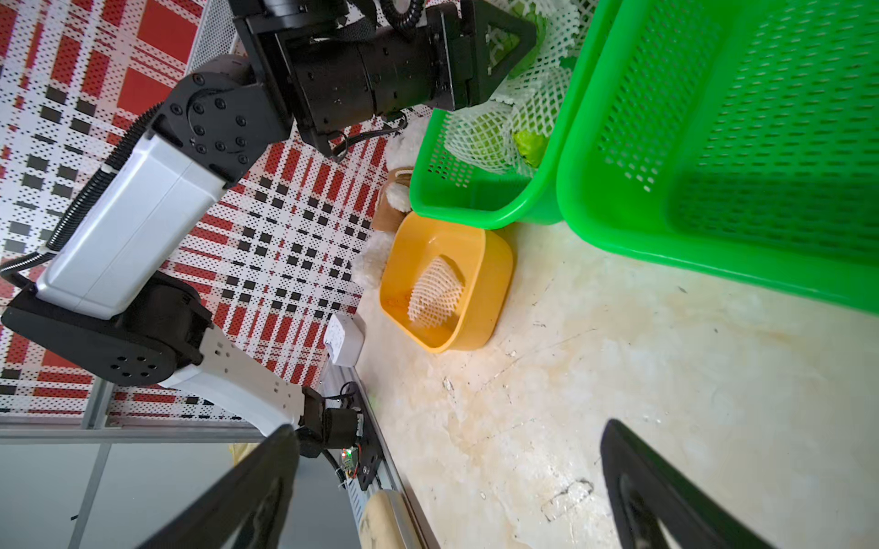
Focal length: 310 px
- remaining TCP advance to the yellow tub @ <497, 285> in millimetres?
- 251mm
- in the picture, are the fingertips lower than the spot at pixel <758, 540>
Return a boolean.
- false
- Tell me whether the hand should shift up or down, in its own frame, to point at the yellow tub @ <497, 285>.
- down
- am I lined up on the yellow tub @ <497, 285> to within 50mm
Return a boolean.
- false
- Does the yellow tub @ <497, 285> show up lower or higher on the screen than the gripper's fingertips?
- higher
